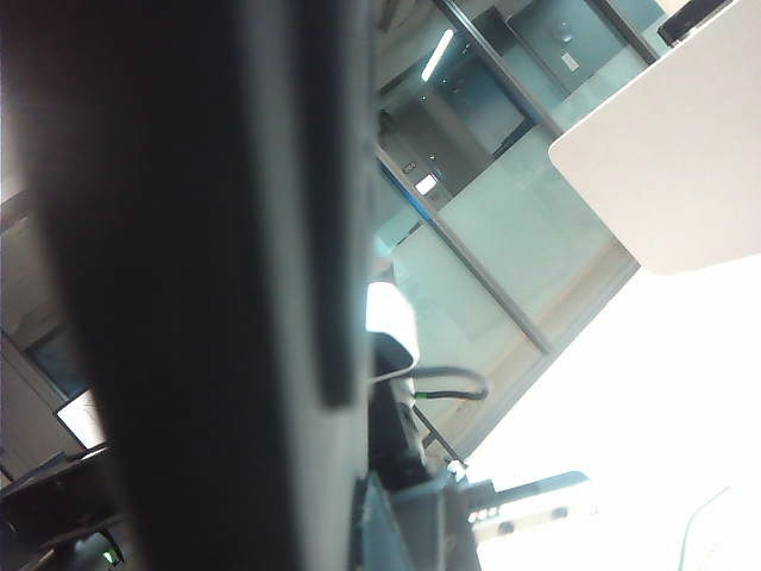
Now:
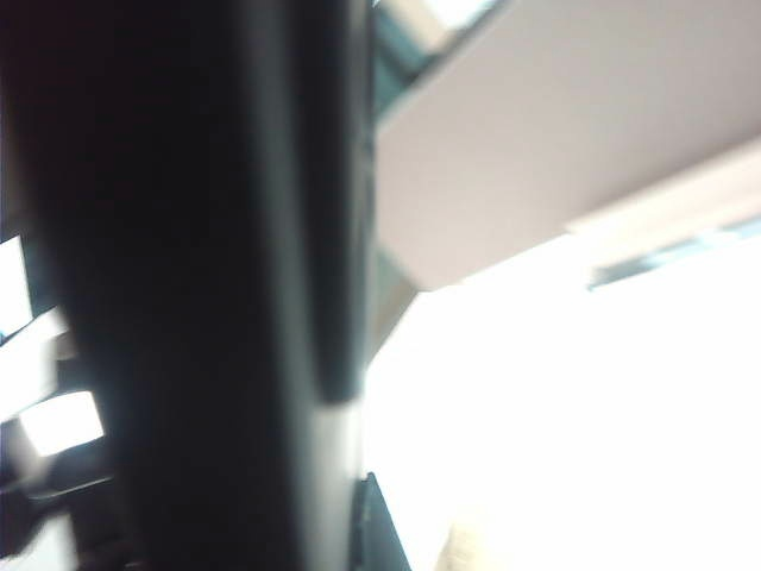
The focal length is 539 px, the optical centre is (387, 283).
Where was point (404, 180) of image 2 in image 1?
[652, 151]
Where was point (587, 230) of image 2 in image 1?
out of view
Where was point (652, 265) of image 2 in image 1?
out of view
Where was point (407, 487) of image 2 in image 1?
[622, 485]
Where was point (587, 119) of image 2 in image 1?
out of view
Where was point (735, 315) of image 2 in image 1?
out of view
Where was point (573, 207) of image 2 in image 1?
out of view
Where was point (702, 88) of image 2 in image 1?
out of view
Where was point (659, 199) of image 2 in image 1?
out of view
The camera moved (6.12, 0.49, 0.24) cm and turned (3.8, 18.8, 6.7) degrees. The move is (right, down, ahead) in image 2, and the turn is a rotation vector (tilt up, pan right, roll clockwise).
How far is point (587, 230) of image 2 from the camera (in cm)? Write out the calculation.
Same point in image 1: out of view, so can't triangulate
Estimated depth ~ 75.2 cm
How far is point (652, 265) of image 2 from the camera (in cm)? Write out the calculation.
Same point in image 1: out of view, so can't triangulate
Estimated depth ~ 63.1 cm
